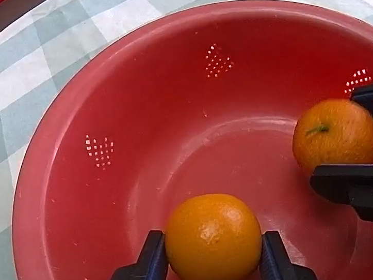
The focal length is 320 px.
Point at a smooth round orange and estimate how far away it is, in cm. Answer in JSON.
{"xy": [212, 239], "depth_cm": 10.4}
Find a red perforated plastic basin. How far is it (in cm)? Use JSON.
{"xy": [119, 77], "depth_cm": 14.8}
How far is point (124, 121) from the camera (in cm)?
15.5
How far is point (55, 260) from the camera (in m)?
0.103
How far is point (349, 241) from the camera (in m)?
0.143
